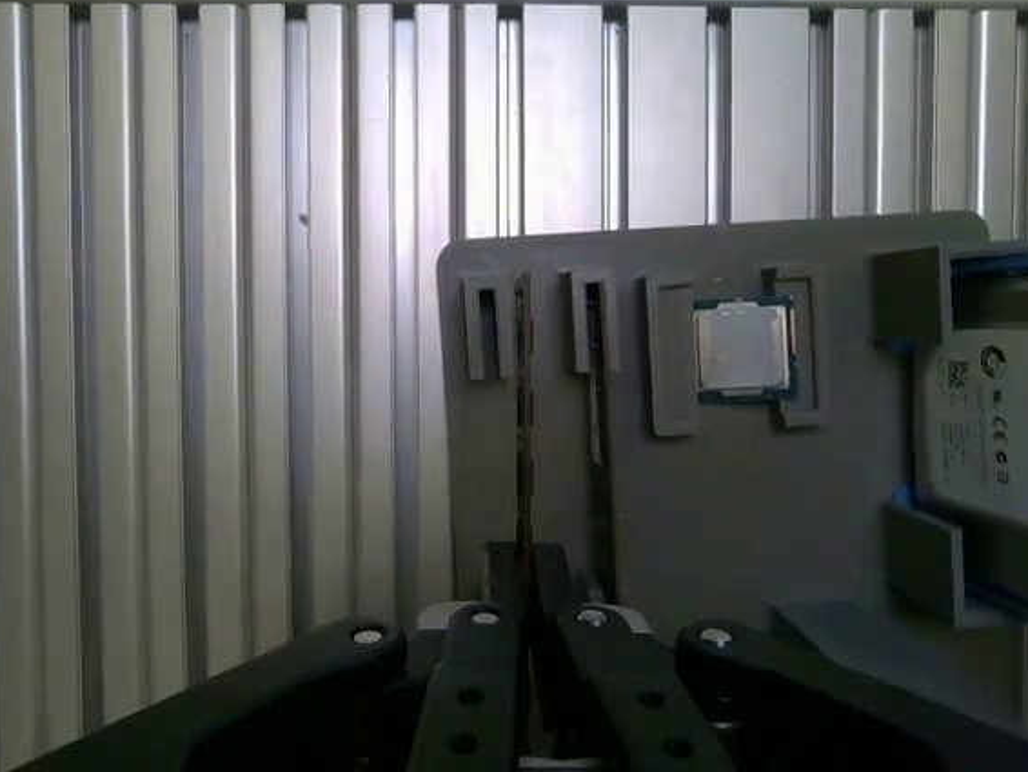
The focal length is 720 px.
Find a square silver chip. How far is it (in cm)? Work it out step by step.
Pixel: (743, 335)
Opposite edges: (742, 300), (742, 396)
Size in pixels = 396 − 300 = 96 px
Real size ≈ 3.4 cm
Distance from the camera = focal length × real size / size in pixels = 720 × 3.4 / 96 = 25.5 cm
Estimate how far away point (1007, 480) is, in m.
0.22
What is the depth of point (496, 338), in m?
0.26
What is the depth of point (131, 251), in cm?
26.3
